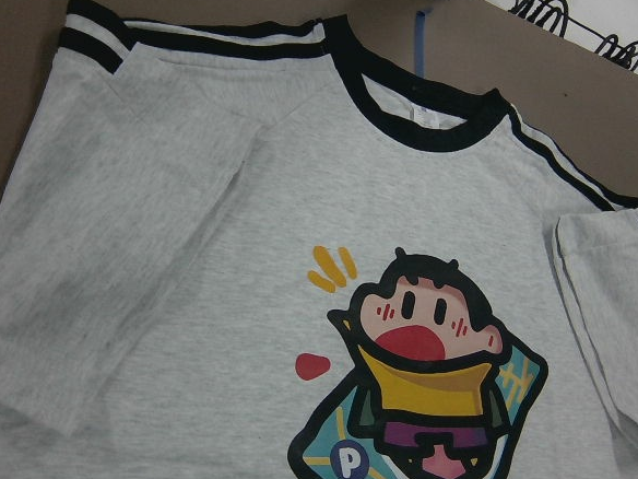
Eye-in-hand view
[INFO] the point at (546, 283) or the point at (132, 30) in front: the point at (132, 30)
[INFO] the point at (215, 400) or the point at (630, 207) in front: the point at (215, 400)
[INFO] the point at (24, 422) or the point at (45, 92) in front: the point at (24, 422)
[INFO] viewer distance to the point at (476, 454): 346 millimetres
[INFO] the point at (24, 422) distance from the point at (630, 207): 540 millimetres
